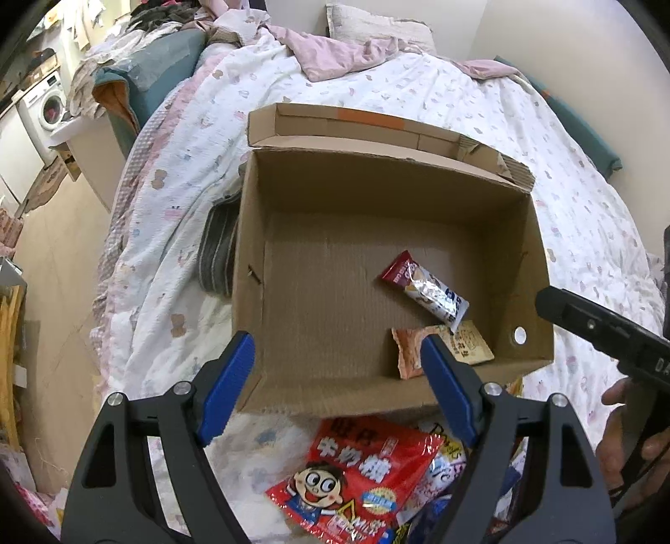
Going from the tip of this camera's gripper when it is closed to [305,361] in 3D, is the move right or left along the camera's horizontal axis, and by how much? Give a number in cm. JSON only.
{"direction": "left", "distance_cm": 3.0}

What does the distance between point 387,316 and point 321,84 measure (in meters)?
0.59

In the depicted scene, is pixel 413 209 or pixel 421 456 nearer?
pixel 421 456

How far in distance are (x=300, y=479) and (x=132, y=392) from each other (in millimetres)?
193

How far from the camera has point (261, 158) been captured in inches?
7.03

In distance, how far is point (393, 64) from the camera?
0.61 m

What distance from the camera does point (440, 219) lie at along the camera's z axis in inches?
11.56

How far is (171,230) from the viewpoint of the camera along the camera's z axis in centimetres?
27.3

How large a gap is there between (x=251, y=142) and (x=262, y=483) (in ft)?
0.96

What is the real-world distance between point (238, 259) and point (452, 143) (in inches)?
14.55

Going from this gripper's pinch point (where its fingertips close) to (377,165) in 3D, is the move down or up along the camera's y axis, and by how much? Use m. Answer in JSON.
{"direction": "up", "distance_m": 0.118}

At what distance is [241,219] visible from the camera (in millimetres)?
156

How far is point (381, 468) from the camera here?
0.15 metres

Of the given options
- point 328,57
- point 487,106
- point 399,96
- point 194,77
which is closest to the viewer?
point 194,77

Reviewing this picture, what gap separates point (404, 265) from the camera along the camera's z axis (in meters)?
0.26

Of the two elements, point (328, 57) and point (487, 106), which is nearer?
point (328, 57)

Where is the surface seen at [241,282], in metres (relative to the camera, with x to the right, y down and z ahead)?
(-0.060, 0.009, 0.156)

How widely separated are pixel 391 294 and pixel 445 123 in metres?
0.47

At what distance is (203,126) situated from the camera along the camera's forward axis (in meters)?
0.31

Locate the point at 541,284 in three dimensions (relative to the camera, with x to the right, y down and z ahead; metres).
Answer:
(0.210, 0.016, 0.204)

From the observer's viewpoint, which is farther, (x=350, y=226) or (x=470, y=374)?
(x=350, y=226)

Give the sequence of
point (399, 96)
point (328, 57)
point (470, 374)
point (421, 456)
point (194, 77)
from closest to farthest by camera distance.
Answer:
point (470, 374) → point (421, 456) → point (194, 77) → point (399, 96) → point (328, 57)

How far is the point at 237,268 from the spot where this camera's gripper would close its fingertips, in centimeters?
7.2

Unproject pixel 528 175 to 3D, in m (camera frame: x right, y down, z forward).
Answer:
(0.221, -0.107, 0.223)

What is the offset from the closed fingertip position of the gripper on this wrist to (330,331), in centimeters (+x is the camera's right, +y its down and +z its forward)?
(-0.6, 2.6, 11.6)

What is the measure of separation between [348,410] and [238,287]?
0.10 m

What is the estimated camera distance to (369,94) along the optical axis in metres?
0.50
